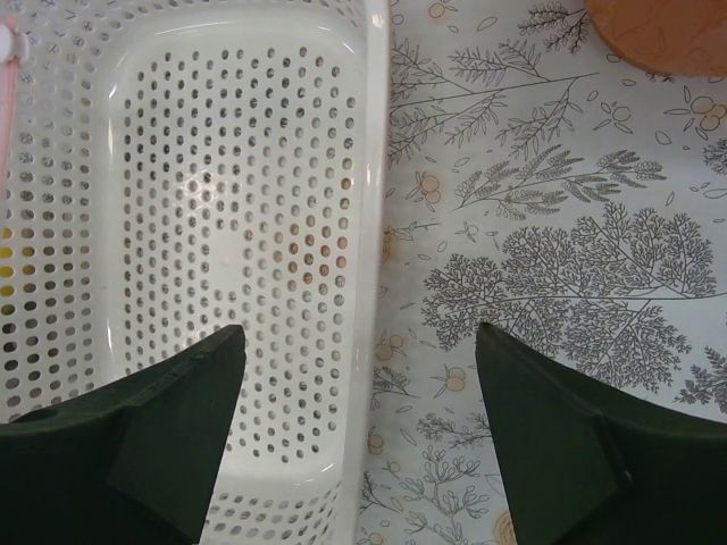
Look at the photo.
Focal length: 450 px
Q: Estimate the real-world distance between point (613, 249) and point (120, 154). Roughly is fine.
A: 321 mm
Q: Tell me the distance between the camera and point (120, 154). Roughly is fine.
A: 309 mm
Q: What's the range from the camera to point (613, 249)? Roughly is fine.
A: 240 mm
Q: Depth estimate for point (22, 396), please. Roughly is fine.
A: 290 mm
